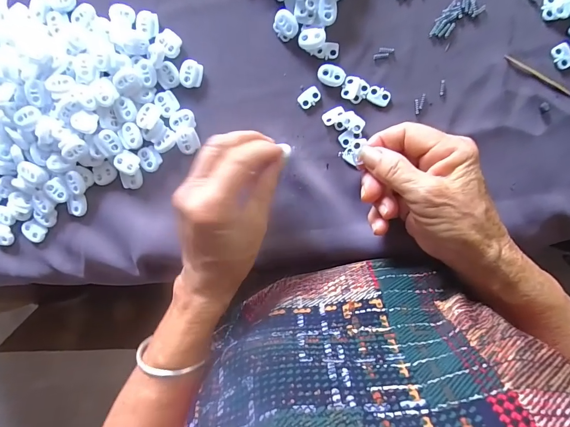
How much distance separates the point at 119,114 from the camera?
0.29m

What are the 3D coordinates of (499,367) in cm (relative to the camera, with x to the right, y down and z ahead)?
(11.1, 8.0, 17.8)

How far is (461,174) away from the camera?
0.23m

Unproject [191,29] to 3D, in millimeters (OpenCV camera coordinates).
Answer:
(-79, -156, 291)

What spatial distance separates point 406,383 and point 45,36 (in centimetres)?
38.1

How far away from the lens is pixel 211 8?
288mm

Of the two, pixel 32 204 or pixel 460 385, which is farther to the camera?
pixel 32 204

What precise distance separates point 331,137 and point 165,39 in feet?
0.54

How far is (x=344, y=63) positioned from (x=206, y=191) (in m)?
0.16

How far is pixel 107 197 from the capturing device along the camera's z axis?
0.32 meters

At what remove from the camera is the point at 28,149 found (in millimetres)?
302

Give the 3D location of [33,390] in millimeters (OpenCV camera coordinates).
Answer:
(-1285, 904, 1749)

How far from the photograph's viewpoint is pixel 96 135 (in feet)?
0.96

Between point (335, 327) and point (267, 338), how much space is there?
0.152ft

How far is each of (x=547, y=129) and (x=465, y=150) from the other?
0.10 m

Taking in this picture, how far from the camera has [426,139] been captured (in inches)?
9.42

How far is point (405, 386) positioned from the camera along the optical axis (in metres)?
0.18

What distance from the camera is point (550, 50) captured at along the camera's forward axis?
26.6 centimetres

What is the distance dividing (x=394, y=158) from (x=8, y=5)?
355 mm

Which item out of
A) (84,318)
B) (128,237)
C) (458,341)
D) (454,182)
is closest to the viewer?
(458,341)

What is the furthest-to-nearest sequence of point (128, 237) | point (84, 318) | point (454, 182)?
1. point (84, 318)
2. point (128, 237)
3. point (454, 182)

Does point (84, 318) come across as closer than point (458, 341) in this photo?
No

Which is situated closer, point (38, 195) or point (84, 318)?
point (38, 195)
